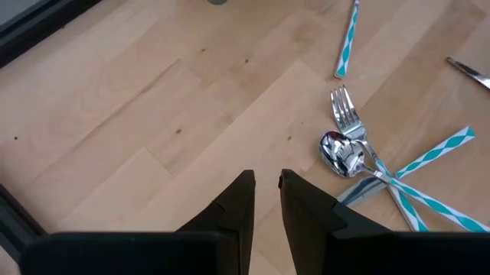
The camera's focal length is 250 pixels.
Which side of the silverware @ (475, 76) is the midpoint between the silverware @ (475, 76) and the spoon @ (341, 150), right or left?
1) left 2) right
1)
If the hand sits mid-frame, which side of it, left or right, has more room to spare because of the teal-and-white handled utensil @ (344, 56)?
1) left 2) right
1)
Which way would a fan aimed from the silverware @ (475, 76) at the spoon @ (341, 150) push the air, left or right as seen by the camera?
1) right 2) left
2)
